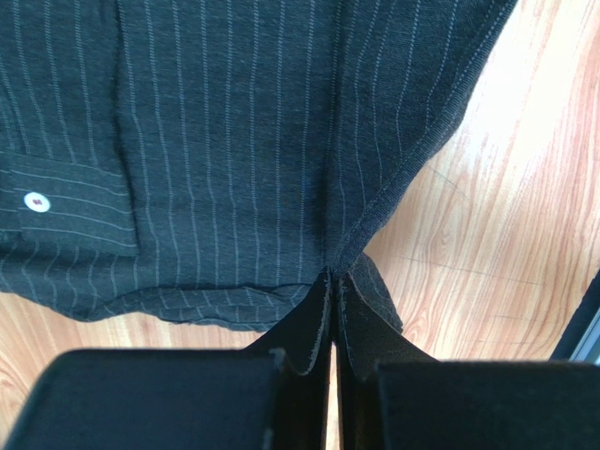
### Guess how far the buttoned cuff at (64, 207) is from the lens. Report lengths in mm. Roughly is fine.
about 218 mm

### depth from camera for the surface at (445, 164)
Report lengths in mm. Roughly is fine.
about 182 mm

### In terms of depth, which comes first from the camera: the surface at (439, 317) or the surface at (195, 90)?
the surface at (195, 90)

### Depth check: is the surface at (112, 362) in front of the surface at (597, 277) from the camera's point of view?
yes

